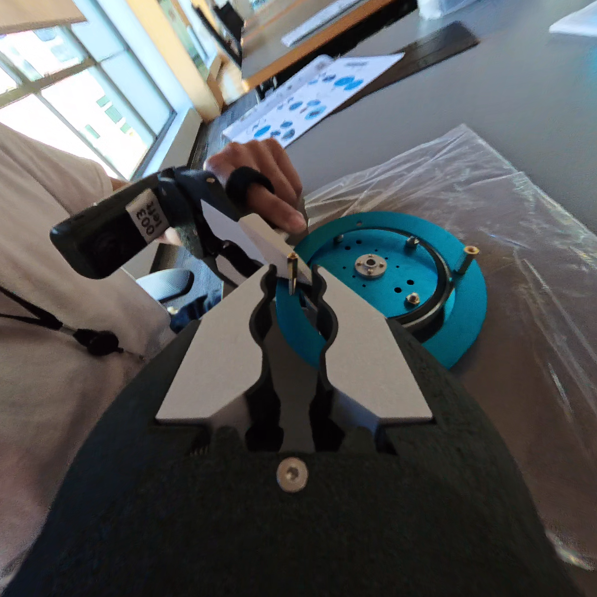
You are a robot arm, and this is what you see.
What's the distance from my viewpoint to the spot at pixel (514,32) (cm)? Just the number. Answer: 32.2
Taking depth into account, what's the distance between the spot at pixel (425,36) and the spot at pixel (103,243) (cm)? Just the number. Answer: 58.9
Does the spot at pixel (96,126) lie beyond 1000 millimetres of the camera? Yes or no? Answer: yes
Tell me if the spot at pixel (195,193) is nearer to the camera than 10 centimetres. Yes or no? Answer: no
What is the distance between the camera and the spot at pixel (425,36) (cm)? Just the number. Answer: 43.3
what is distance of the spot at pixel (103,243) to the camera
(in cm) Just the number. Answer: 19.0
